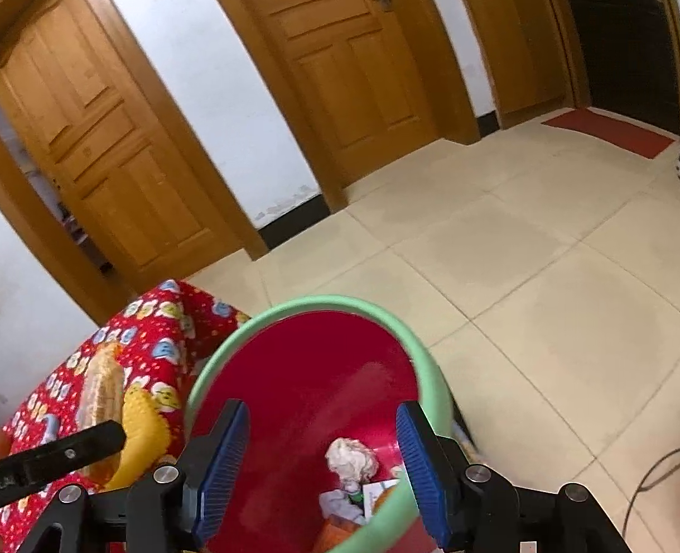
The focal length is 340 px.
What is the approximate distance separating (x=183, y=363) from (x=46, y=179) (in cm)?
189.9

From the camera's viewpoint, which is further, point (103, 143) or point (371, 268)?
point (103, 143)

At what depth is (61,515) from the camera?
4.6cm

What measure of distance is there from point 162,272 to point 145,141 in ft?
2.502

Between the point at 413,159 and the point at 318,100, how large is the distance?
0.610 metres

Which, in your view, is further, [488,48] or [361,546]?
[488,48]

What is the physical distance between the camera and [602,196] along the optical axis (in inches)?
40.51

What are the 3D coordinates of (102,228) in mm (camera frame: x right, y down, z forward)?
(-1305, -307, 1578)

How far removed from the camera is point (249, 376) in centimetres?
33.0

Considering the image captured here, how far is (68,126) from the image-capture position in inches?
48.17

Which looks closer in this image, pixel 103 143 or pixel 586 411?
pixel 586 411

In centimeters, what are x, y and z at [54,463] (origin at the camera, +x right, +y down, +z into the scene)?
(-13.7, 8.5, 10.3)

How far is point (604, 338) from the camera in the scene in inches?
25.69

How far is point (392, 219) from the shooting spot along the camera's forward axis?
4.704ft

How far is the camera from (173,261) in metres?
1.767

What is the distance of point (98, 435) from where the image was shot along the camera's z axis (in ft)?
0.447

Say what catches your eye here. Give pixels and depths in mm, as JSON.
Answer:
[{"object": "bin", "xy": [300, 383], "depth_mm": 354}]

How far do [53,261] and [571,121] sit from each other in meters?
2.910
